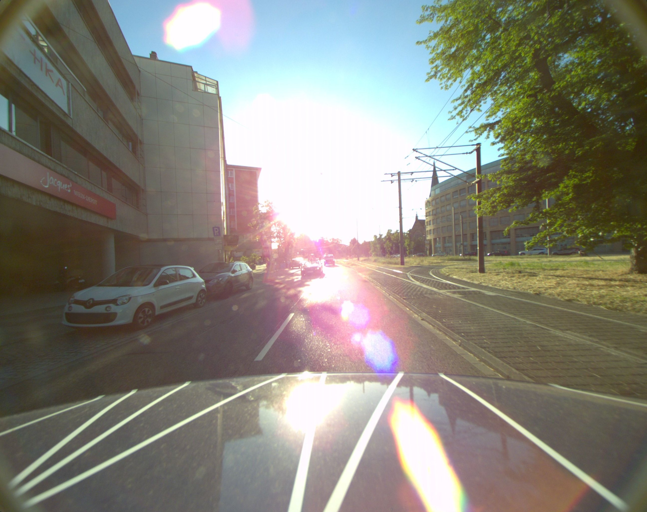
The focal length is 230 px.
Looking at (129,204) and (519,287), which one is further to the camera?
(129,204)

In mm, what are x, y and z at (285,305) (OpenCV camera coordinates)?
(-1427, 1713, 8276)

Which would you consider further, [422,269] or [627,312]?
[422,269]

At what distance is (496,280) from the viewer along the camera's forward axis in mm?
9959

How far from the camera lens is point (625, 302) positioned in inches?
216

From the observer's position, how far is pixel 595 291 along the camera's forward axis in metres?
6.63

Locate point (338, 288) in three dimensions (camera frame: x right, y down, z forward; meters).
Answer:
(0.71, 1.54, 11.73)

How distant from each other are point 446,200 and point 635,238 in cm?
7762

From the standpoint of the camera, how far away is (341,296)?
9410 millimetres

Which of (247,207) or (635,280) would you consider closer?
(635,280)

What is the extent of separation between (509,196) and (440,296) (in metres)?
4.77

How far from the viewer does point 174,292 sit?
673 cm

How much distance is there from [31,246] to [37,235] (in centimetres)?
510

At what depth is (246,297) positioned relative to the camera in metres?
10.6

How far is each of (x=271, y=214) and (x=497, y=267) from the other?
1316 inches

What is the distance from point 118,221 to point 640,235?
23.3 meters

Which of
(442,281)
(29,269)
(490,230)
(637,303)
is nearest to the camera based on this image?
(637,303)

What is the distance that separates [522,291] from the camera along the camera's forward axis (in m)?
7.81

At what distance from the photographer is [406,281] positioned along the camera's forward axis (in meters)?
12.4

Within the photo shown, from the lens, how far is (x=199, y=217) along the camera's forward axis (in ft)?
64.8

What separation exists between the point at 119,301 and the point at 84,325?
0.74 meters

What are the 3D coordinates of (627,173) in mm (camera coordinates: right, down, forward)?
(9971, -2808, 7488)

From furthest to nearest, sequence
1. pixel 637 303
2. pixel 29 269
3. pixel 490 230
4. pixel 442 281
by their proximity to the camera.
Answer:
1. pixel 490 230
2. pixel 29 269
3. pixel 442 281
4. pixel 637 303
